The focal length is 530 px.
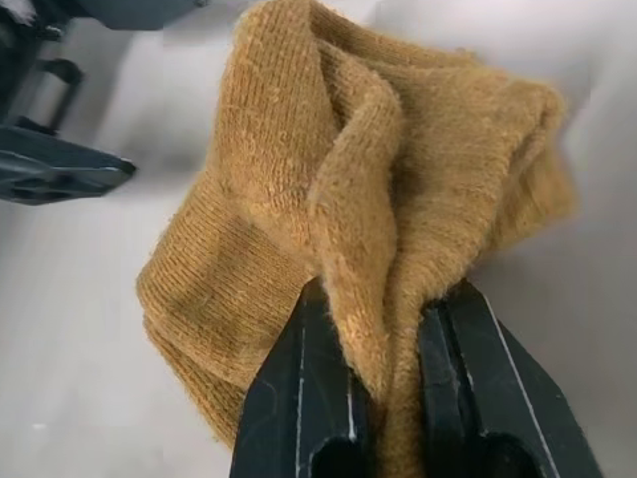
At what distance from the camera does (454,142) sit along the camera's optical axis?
86 millimetres

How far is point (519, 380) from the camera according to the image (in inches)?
2.44

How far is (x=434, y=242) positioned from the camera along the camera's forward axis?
0.074m

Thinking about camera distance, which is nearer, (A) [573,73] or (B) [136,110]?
(A) [573,73]

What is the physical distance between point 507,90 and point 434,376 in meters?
0.053

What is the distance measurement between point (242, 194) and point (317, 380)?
0.041 m

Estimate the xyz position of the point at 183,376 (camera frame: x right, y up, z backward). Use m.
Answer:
(-0.026, -0.027, -0.102)

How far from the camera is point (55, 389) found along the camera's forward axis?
177 millimetres

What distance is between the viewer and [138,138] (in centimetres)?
18.9

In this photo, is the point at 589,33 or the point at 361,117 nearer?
the point at 361,117

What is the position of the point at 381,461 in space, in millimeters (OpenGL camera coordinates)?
(8, -27, -63)

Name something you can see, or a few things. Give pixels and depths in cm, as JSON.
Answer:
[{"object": "mustard sock", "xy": [347, 237], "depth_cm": 7.0}]

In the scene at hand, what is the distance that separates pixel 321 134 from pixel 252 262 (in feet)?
0.099

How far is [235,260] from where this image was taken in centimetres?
10.3

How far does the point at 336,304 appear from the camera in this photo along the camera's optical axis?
0.222 ft

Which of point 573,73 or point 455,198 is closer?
point 455,198

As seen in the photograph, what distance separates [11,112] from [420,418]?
0.170 metres

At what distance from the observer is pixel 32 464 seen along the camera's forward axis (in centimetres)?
17.4
